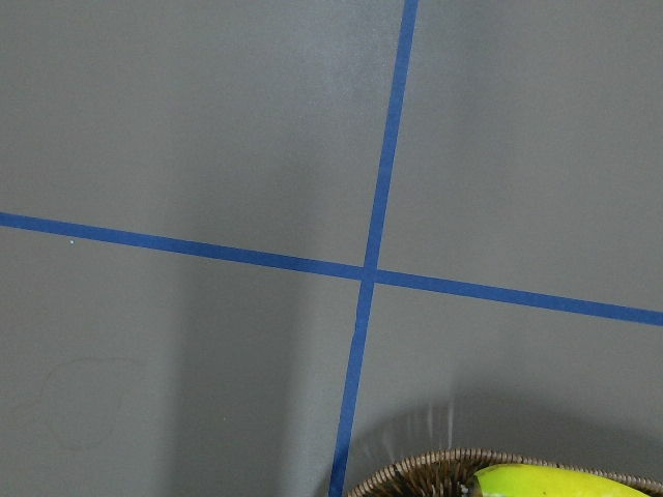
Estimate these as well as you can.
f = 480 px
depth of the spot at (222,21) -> 364 mm from the camera.
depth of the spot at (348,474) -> 349 mm from the camera.
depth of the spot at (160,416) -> 355 mm from the camera.
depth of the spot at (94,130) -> 364 mm from the camera.
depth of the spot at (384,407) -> 350 mm from the camera.
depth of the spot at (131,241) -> 361 mm from the camera.
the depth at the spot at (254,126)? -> Maybe 361 mm.
